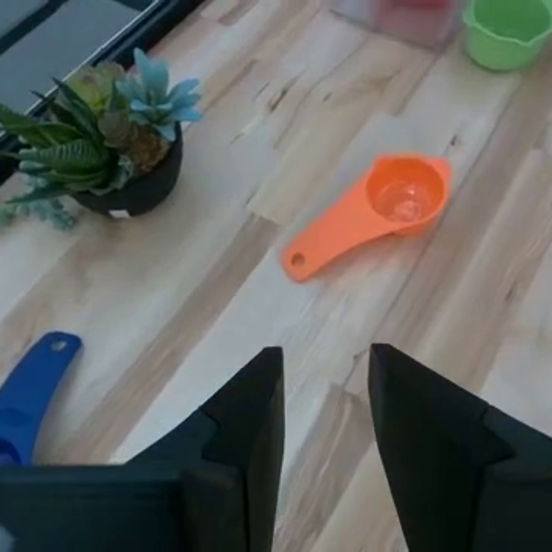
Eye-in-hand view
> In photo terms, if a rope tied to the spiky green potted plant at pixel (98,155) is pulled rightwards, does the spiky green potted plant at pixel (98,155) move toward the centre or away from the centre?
toward the centre
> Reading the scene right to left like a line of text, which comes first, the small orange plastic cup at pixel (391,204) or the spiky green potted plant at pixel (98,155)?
the small orange plastic cup
